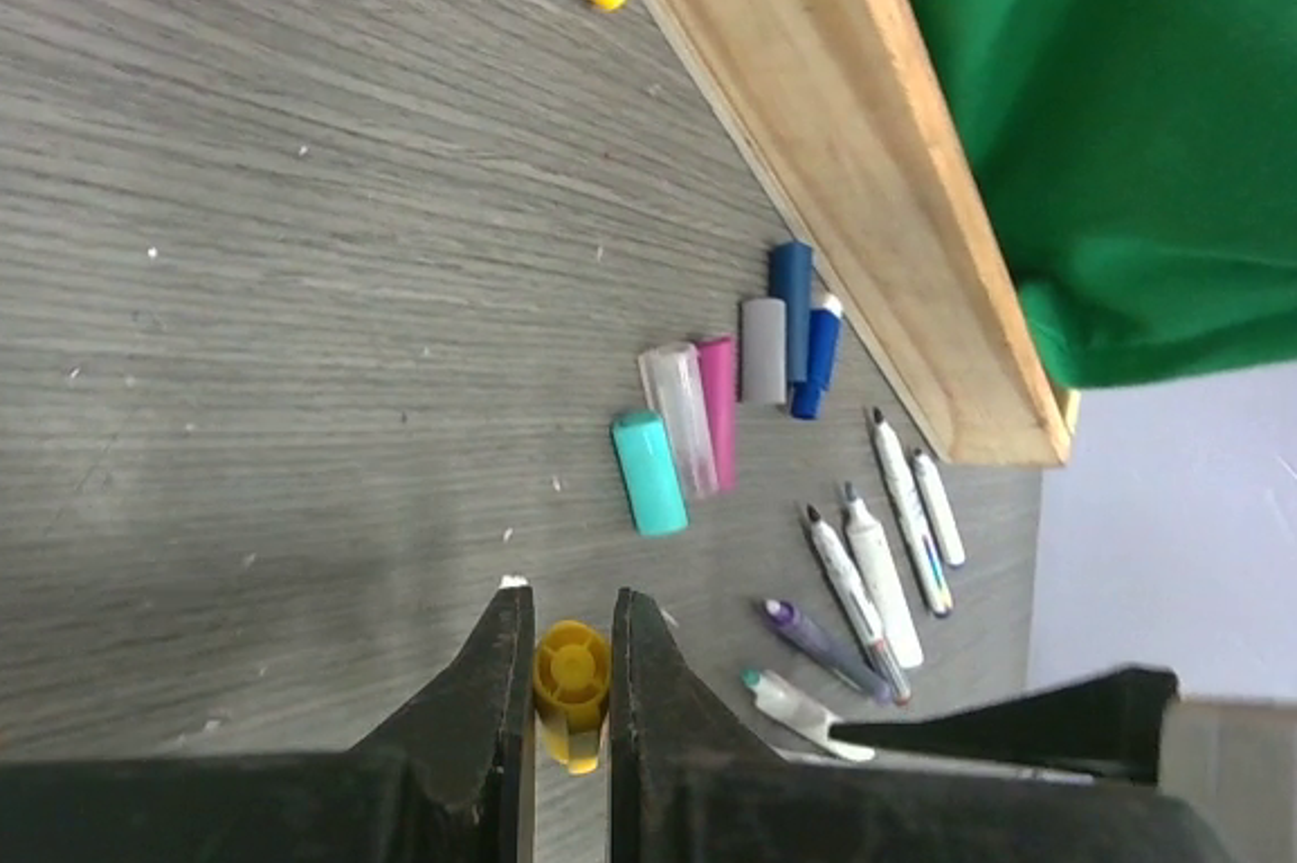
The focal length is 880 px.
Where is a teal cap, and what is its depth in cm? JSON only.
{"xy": [639, 439], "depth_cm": 21.3}
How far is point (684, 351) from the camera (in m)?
0.216
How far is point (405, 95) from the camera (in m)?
0.161
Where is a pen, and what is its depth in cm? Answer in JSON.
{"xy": [889, 450], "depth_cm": 34.5}
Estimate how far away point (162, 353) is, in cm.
13.0
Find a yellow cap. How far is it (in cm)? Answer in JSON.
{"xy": [574, 655], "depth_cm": 12.4}
